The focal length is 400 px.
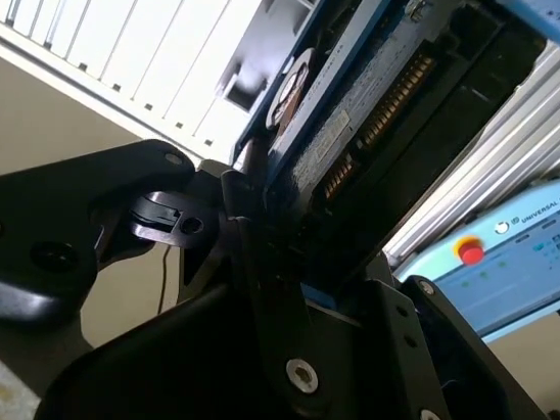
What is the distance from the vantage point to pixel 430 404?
72mm

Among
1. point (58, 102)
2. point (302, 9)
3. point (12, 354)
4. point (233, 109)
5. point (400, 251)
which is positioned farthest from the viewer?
point (58, 102)

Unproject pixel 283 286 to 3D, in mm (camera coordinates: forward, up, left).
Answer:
(82, -16, -1)

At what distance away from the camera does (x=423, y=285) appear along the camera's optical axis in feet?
0.388

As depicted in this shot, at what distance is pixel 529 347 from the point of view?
6.416 ft

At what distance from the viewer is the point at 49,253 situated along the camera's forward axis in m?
0.065

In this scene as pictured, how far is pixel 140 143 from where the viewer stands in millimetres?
103

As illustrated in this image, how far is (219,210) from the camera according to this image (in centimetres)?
10.6

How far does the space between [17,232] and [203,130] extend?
43.3cm

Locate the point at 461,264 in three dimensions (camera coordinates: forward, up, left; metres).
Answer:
(0.543, -0.073, -0.244)

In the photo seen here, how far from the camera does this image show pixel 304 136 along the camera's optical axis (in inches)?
4.93

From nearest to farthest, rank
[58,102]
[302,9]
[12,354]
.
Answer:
[12,354] → [302,9] → [58,102]

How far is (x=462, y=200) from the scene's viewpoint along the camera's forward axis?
53.9cm

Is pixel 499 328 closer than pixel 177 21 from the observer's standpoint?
No

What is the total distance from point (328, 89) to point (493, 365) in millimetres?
84

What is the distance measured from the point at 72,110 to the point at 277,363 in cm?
144.7

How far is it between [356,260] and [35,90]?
1457mm

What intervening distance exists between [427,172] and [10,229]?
84 millimetres

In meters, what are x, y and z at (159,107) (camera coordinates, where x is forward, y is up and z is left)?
(0.468, 0.120, 0.141)

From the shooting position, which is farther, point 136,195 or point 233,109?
point 233,109

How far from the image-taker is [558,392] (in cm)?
216.5

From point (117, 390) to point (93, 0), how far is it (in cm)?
45.7
